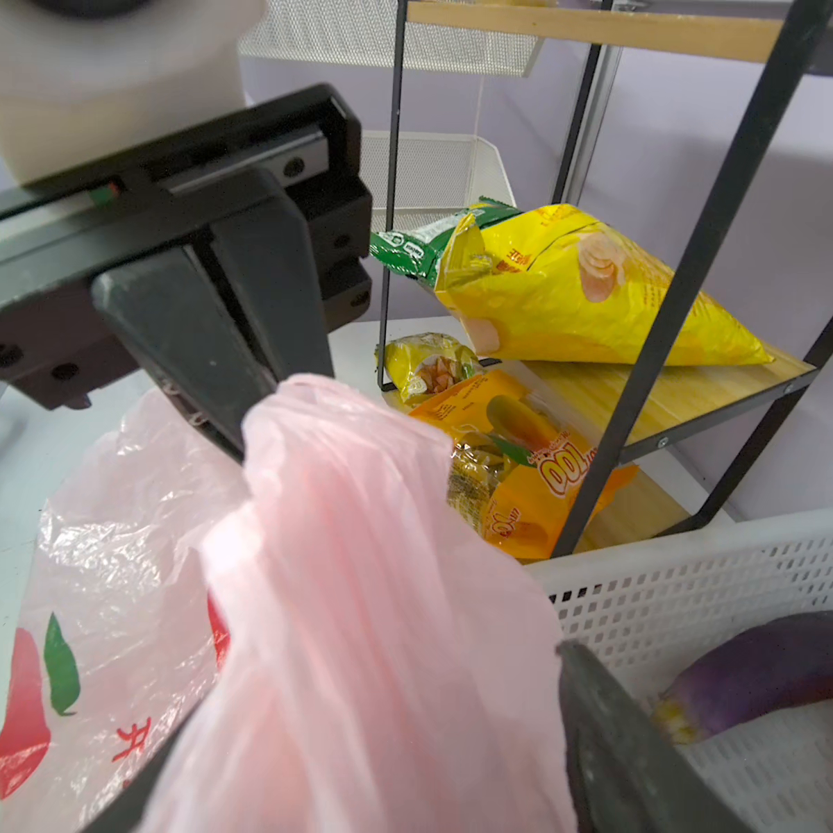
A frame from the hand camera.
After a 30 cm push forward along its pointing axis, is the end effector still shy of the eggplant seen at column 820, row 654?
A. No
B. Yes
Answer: A.
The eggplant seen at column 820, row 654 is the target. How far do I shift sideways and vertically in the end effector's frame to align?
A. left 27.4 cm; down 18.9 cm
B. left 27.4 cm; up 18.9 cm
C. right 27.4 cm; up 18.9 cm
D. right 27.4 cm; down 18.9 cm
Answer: D.
